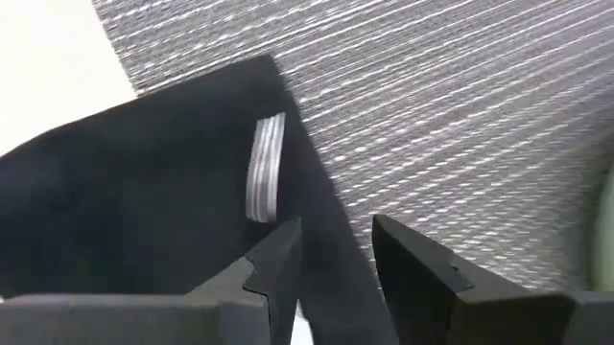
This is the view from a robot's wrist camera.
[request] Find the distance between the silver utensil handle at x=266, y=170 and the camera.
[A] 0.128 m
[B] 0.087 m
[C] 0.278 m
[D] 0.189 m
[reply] A
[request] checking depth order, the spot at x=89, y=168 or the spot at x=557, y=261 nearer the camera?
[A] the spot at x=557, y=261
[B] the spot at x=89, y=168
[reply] B
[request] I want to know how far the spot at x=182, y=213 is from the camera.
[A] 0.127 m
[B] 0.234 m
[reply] A
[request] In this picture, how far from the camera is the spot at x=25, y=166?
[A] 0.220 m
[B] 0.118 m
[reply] B
